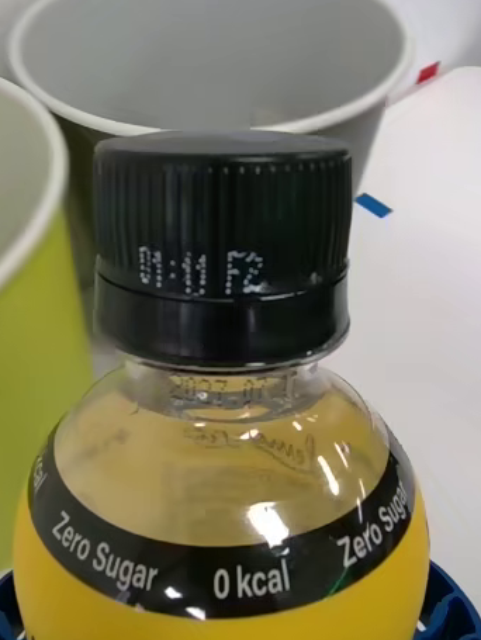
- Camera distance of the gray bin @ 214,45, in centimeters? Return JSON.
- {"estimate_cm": 38.6}
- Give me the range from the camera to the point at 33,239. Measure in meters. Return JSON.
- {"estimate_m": 0.195}
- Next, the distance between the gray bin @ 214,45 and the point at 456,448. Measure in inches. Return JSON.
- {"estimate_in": 12.9}
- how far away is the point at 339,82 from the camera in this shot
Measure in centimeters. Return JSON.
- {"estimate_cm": 36.3}
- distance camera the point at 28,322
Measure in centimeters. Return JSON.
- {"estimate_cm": 21.5}
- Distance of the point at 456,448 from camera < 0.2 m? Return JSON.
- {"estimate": false}
